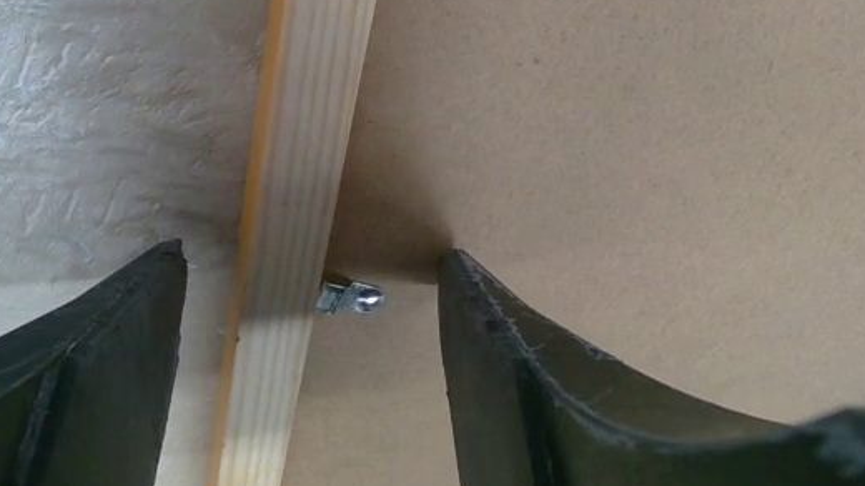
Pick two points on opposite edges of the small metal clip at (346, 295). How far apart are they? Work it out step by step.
Real size ≈ 1.4 cm
Edge pixels: (320, 295), (383, 295)
Apparent size = 383 − 320 = 63 px
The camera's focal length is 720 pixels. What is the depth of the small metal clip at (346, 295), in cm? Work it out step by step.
Depth = focal length × real size ÷ apparent size = 720 × 1.4 ÷ 63 = 16.0 cm
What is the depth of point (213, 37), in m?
0.129
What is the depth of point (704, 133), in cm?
15.3
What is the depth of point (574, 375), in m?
0.082
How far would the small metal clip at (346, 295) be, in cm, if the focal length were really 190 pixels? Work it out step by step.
Depth = focal length × real size ÷ apparent size = 190 × 1.4 ÷ 63 = 4.2 cm
